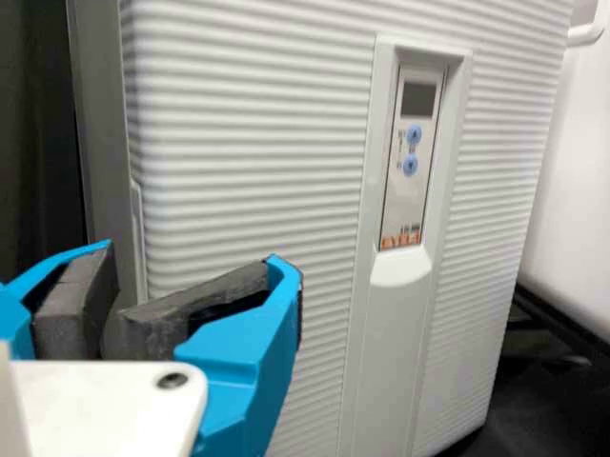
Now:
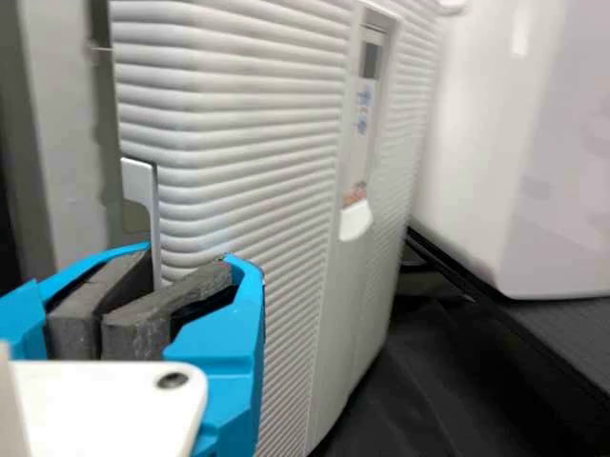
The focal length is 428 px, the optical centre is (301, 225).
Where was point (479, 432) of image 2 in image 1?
out of view
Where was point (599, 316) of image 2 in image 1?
out of view
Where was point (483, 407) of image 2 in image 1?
out of view
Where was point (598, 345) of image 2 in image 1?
out of view
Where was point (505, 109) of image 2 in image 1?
out of view
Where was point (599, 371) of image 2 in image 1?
out of view
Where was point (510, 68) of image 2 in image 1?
out of view
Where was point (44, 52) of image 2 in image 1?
[168, 105]
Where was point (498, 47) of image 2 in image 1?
out of view
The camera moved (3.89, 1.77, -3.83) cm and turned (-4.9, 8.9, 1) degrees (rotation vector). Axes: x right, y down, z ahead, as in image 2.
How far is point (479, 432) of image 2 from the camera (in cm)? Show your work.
Match in image 1: out of view, so can't triangulate
Depth by eye ≈ 42.5 cm
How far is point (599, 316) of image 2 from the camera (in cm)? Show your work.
Match in image 1: out of view, so can't triangulate
Depth by eye ≈ 35.9 cm
